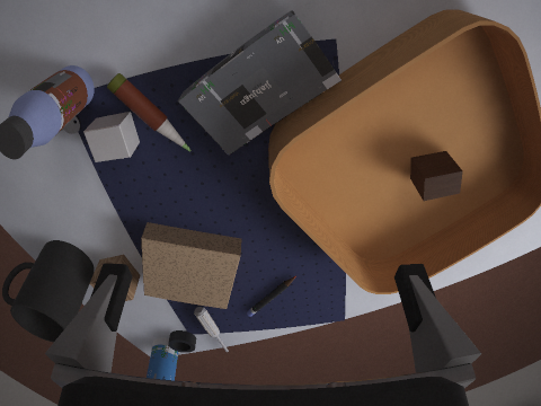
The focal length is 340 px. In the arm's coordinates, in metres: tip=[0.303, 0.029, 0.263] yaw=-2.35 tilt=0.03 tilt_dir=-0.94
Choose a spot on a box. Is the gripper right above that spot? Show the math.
Box: pixel (259, 84)
Where the gripper would land: (262, 91)
Error right in the image ~ -0.001 m
Error up in the image ~ 0.007 m
Image right, in the arm's axes = (cos(yaw), sin(yaw)) = (cos(-2.35), sin(-2.35)) = (-0.703, -0.711)
Image up, in the arm's axes = (-sin(yaw), cos(yaw)) = (0.711, -0.703)
Move = error right * image right + error up * image up = -0.001 * (-0.703, -0.711) + 0.007 * (0.711, -0.703) = (0.006, -0.004) m
Goal = tip + move = (0.303, 0.029) + (0.006, -0.004) = (0.309, 0.025) m
Distance to move = sqrt(0.006**2 + (-0.004)**2) = 0.007 m
Lined up (within 0.02 m)? 0.007 < 0.02, so yes
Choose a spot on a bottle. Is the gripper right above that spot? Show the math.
Bottle: pixel (44, 111)
Where the gripper would land: (262, 91)
Error right in the image ~ -0.165 m
Error up in the image ~ 0.016 m (measured parallel to the ground, though from here the point appears below the landing spot)
Image right, in the arm's axes = (cos(yaw), sin(yaw)) = (cos(-2.35), sin(-2.35)) = (-0.703, -0.711)
Image up, in the arm's axes = (-sin(yaw), cos(yaw)) = (0.711, -0.703)
Move = error right * image right + error up * image up = -0.165 * (-0.703, -0.711) + 0.016 * (0.711, -0.703) = (0.127, 0.106) m
Goal = tip + move = (0.303, 0.029) + (0.127, 0.106) = (0.430, 0.135) m
Distance to move = sqrt(0.127**2 + 0.106**2) = 0.165 m
Lined up (within 0.02 m)? 0.165 >= 0.02, so no
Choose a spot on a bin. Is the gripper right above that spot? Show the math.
Bin: pixel (402, 122)
Where the gripper would land: (262, 91)
Error right in the image ~ 0.138 m
Error up in the image ~ -0.033 m
Image right, in the arm's axes = (cos(yaw), sin(yaw)) = (cos(-2.35), sin(-2.35)) = (-0.703, -0.711)
Image up, in the arm's axes = (-sin(yaw), cos(yaw)) = (0.711, -0.703)
Move = error right * image right + error up * image up = 0.138 * (-0.703, -0.711) + (-0.033) * (0.711, -0.703) = (-0.120, -0.075) m
Goal = tip + move = (0.303, 0.029) + (-0.120, -0.075) = (0.183, -0.046) m
Distance to move = sqrt((-0.120)**2 + (-0.075)**2) = 0.142 m
Lined up (within 0.02 m)? 0.142 >= 0.02, so no
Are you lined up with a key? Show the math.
Key: pixel (72, 125)
Where the gripper would land: (262, 91)
Error right in the image ~ -0.195 m
Error up in the image ~ -0.032 m
Image right, in the arm's axes = (cos(yaw), sin(yaw)) = (cos(-2.35), sin(-2.35)) = (-0.703, -0.711)
Image up, in the arm's axes = (-sin(yaw), cos(yaw)) = (0.711, -0.703)
Move = error right * image right + error up * image up = -0.195 * (-0.703, -0.711) + (-0.032) * (0.711, -0.703) = (0.114, 0.161) m
Goal = tip + move = (0.303, 0.029) + (0.114, 0.161) = (0.417, 0.190) m
Distance to move = sqrt(0.114**2 + 0.161**2) = 0.197 m
Lined up (within 0.02 m)? 0.197 >= 0.02, so no
